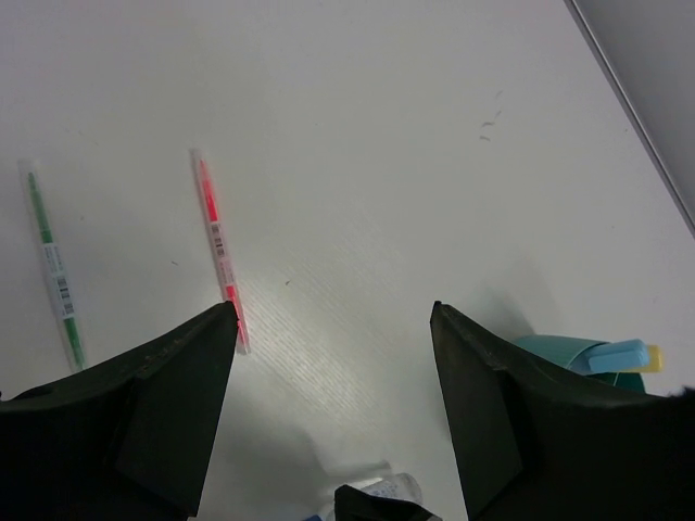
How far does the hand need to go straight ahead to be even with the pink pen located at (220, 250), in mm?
123 mm ahead.
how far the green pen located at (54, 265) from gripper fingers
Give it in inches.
approx 8.4 in
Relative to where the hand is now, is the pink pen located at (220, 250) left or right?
Easy: left.
